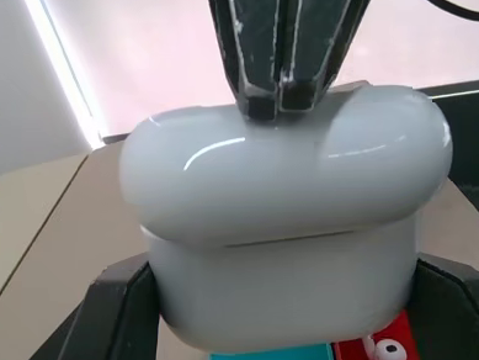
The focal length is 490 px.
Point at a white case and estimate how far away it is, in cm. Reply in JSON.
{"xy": [285, 217], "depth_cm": 7.4}
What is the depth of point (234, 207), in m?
0.071
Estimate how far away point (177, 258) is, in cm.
8.3
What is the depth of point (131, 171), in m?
0.073
